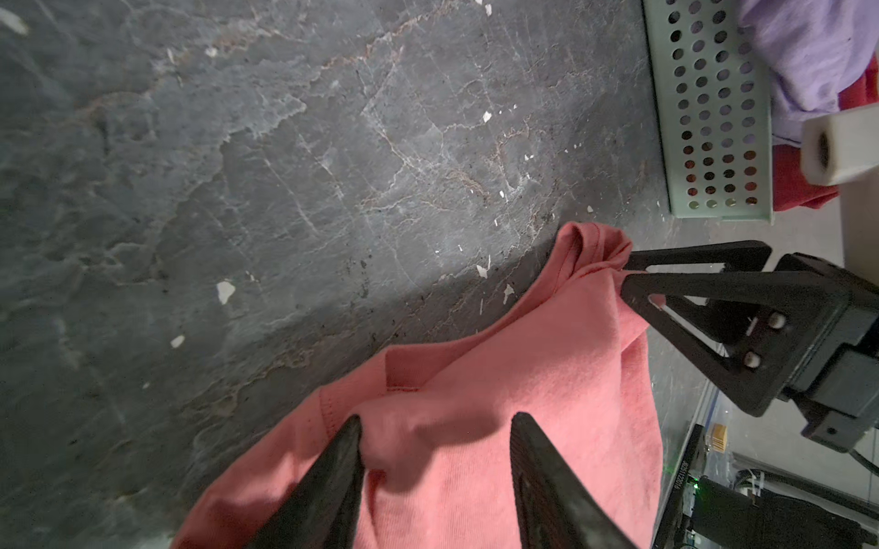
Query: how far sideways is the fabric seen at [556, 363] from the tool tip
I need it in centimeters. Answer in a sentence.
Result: Compared with the fingertips, the fabric seen at [556, 363] sits off to the side by 5.3cm right.
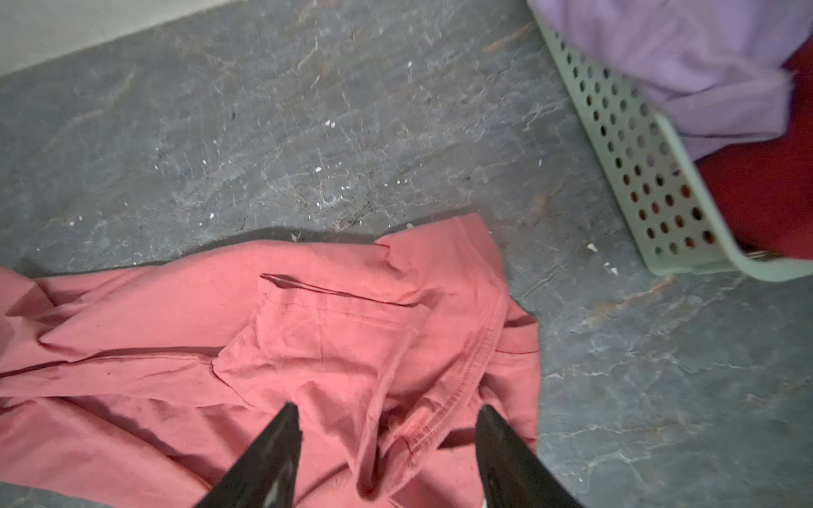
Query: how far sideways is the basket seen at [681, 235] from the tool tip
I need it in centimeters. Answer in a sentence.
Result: Compared with the fingertips, the basket seen at [681, 235] sits off to the side by 19.8cm right.
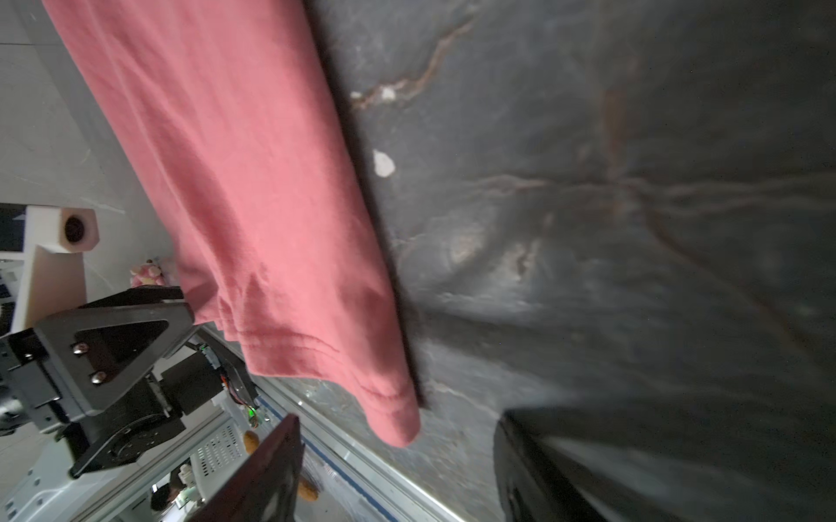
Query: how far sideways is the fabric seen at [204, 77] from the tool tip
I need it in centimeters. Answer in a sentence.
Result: Compared with the fingertips, the fabric seen at [204, 77] sits off to the side by 6.5cm left.
